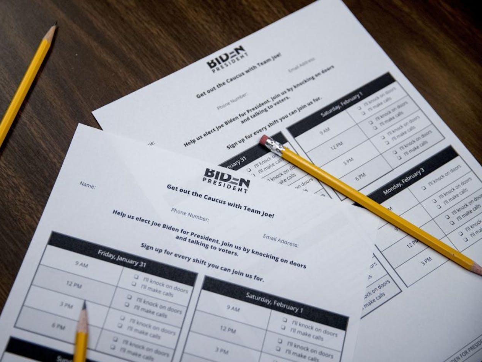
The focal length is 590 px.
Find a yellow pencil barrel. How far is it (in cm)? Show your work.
Location: (378, 210)
Edges: (283, 151), (471, 266)
Span in the image = sqrt((471 - 283)^2 + (266 - 151)^2) = 220 px
Physical span: about 15.7 cm
Depth = focal length * physical span / span in the image = 590 * 15.7 / 220 = 42.1 cm
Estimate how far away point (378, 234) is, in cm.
41.9
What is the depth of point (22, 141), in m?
0.423
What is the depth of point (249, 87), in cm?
44.7
